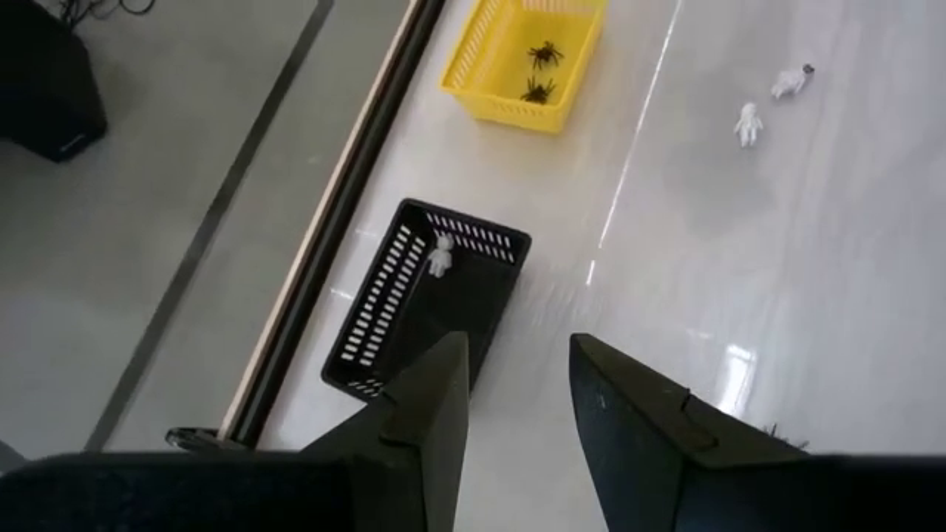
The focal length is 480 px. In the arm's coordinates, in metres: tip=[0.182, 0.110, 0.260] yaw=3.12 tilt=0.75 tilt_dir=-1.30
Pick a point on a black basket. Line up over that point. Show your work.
Black basket: pixel (422, 300)
Going straight down, the gripper lands at: (588, 420)
Offset right in the picture: about -0.129 m
Offset up in the picture: about 0.099 m
Picture right, in the arm's axes = (cos(yaw), sin(yaw)) = (cos(3.12), sin(3.12)) = (-1.000, 0.022)
Picture up, in the arm's axes = (-sin(yaw), cos(yaw)) = (-0.022, -1.000)
Move = offset right * picture right + offset up * picture up = -0.129 * (-1.000, 0.022) + 0.099 * (-0.022, -1.000) = (0.127, -0.102) m
Target = tip + move = (0.182, 0.110) + (0.127, -0.102) = (0.309, 0.008) m
Length of the move = sqrt(0.127^2 + (-0.102)^2) = 0.163 m
Lined up before moving (within 0.02 m)? 0.163 >= 0.02, so no
